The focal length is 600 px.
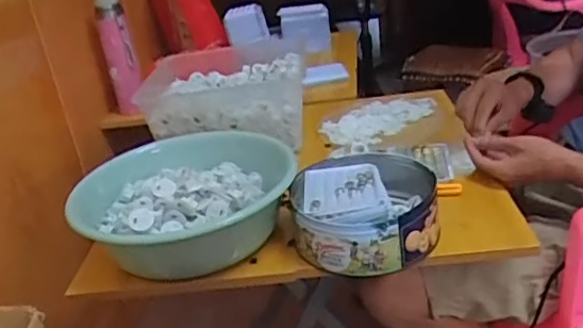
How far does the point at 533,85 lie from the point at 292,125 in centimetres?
38.1

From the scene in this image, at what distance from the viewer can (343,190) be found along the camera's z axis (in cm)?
73.9

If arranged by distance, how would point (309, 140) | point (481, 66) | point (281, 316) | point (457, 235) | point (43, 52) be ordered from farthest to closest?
1. point (481, 66)
2. point (281, 316)
3. point (43, 52)
4. point (309, 140)
5. point (457, 235)

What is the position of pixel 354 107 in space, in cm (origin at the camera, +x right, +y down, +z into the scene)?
(11.4, -10.3, 108.1)

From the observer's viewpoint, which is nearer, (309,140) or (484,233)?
(484,233)

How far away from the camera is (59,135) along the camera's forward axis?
3.819 feet

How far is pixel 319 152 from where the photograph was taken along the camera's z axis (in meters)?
1.007

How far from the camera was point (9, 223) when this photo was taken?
1001 mm

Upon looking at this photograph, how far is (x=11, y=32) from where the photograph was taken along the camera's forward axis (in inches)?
41.12

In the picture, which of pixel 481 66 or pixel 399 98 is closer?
pixel 399 98

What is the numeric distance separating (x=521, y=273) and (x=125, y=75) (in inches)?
32.99

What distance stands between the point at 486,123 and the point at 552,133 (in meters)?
0.204

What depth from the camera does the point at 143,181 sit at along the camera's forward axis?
854 mm

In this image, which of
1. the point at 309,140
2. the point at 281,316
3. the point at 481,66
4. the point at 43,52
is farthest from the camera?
the point at 481,66

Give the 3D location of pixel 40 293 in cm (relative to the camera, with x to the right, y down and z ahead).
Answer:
(-44.4, 22.9, 106.3)

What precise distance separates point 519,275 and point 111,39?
0.862m

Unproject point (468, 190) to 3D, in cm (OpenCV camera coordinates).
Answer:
(24.3, 3.6, 82.2)

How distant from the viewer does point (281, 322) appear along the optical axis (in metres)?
1.320

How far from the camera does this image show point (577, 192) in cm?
82.3

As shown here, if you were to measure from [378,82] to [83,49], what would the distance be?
36.13 inches

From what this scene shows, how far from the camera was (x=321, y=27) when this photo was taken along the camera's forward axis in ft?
3.971

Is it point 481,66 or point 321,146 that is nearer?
point 321,146

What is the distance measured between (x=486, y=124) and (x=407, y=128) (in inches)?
5.63
